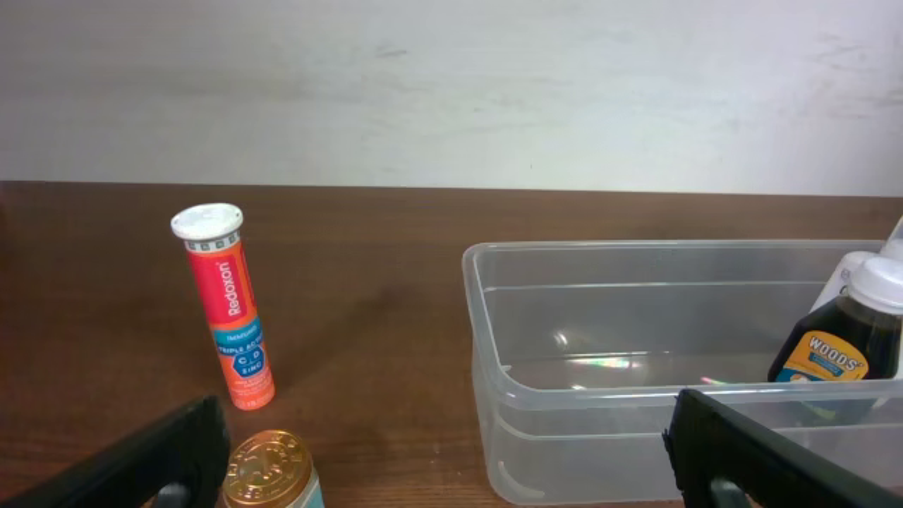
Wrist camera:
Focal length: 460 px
Compared with the jaws, the bottle @ (841, 346) is off to the right.
In the gripper's forward direction, the gap from the tips to the bottle @ (841, 346) measures 156 millimeters.
The container @ (618, 322) lies to the gripper's right.
To land the fingertips on the gold-capped jar, translate the gripper 82 millimeters to the left, 109 millimeters down and 71 millimeters forward.
